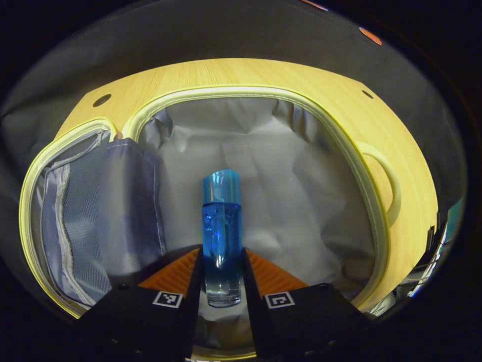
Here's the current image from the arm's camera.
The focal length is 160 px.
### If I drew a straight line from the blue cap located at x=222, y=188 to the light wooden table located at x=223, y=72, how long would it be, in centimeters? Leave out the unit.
36

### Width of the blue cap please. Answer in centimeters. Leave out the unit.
3

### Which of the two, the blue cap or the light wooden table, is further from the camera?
light wooden table

